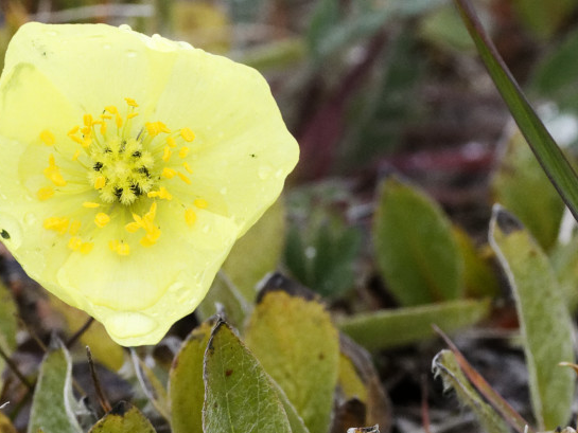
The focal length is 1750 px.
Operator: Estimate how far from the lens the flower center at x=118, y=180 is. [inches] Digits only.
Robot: 7.0
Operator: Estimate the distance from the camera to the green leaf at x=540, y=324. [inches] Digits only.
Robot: 7.6
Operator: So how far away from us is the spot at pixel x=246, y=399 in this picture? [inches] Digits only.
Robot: 6.8
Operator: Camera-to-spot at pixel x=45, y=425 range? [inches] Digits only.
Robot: 7.2
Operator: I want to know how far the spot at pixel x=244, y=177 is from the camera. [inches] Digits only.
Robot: 6.9
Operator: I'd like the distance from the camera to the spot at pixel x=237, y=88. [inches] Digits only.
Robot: 6.8
